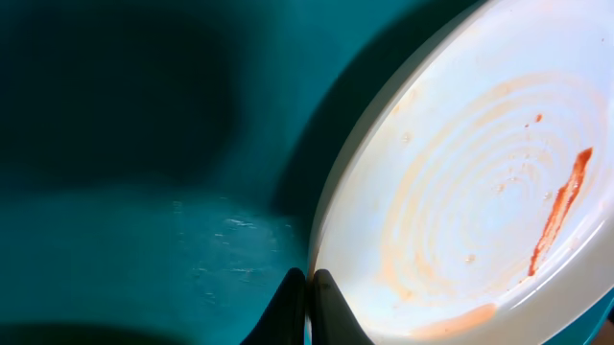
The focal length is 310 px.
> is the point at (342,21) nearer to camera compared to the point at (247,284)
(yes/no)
yes
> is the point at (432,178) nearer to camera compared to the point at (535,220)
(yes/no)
yes
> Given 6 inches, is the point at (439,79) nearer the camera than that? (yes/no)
yes
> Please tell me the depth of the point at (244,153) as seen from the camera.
about 3.8 inches
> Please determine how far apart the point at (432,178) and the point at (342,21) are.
about 2.3 inches
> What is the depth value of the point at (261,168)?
about 4.0 inches
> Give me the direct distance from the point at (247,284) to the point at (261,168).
about 2.0 inches
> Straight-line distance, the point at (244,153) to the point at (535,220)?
about 4.9 inches
